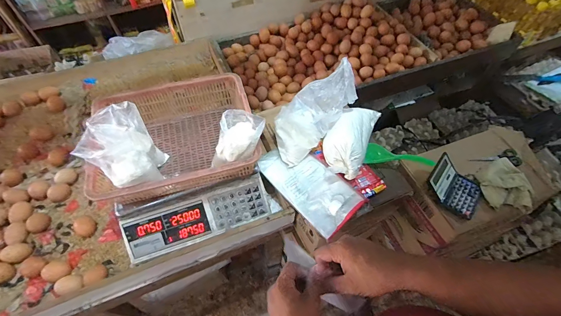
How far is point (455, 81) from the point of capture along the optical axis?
4.620ft

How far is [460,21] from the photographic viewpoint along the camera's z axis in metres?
1.15

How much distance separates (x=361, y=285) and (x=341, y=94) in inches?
16.51

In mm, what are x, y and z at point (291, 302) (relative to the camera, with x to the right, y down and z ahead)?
(15, 187, 369)

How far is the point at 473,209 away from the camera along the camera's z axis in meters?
0.80

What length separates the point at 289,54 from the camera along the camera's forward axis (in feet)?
3.40

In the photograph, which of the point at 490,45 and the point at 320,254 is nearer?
the point at 320,254

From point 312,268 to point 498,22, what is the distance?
4.165 ft

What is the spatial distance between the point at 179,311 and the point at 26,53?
1753 mm

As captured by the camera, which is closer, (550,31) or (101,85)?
(101,85)

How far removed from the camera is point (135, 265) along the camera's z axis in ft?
2.09

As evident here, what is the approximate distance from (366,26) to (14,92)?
1.20 m

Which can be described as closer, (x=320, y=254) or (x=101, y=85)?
(x=320, y=254)

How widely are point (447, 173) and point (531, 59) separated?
1014 mm

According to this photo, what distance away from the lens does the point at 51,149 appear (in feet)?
2.69

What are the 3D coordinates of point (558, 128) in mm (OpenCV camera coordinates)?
(1445, -151, 1480)

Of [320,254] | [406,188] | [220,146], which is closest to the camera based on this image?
[320,254]

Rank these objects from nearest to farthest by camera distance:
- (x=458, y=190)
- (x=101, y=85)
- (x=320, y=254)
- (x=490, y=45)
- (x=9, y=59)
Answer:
1. (x=320, y=254)
2. (x=458, y=190)
3. (x=101, y=85)
4. (x=490, y=45)
5. (x=9, y=59)

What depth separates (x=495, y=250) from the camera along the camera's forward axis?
113.4 centimetres

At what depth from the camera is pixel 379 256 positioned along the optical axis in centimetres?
37.7

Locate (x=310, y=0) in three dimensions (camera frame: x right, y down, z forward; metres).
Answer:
(0.114, -0.591, 1.068)

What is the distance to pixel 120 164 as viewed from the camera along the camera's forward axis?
0.51m

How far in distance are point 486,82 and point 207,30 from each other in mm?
1293
